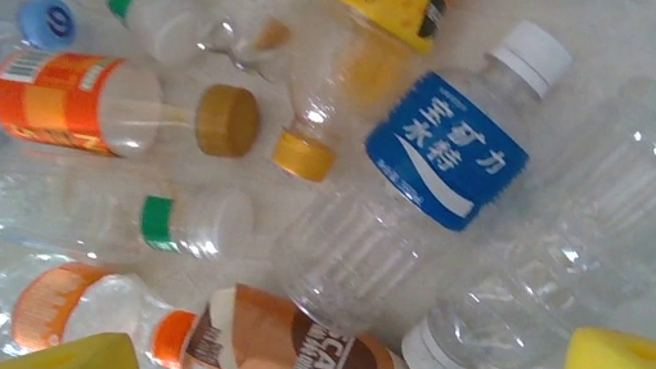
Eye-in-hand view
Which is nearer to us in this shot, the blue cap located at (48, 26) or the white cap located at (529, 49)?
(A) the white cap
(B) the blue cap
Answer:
(A)
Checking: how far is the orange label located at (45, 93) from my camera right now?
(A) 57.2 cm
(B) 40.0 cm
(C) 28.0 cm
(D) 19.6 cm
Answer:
(C)
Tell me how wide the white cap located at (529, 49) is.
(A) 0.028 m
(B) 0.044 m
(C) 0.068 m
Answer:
(A)
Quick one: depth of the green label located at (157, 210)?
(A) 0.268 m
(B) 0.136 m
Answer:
(A)
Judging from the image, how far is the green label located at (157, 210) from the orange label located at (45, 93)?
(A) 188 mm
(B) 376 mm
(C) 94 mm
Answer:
(C)
